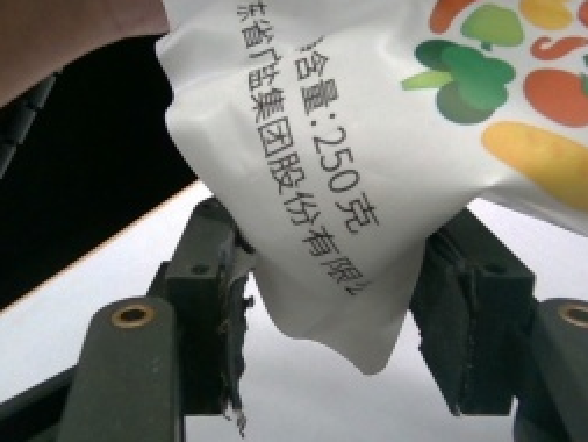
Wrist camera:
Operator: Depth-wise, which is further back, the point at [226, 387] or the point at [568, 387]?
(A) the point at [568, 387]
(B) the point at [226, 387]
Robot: (B) the point at [226, 387]
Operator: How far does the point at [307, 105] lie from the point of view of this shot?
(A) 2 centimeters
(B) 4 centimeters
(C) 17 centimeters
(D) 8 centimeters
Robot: (D) 8 centimeters
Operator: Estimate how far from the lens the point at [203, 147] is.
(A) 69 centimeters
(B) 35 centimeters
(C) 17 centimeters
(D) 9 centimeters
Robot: (D) 9 centimeters
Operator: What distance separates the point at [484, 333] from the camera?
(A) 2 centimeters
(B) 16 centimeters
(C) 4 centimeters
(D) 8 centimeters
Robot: (D) 8 centimeters
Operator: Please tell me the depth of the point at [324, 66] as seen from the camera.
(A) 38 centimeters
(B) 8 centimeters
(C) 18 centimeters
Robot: (B) 8 centimeters
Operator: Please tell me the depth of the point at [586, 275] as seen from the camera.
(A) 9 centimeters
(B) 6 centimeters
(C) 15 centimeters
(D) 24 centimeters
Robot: (D) 24 centimeters
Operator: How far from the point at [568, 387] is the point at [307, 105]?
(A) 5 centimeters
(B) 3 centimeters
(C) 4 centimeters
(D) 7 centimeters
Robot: (A) 5 centimeters
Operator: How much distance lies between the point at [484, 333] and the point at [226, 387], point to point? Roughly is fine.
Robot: 4 centimeters
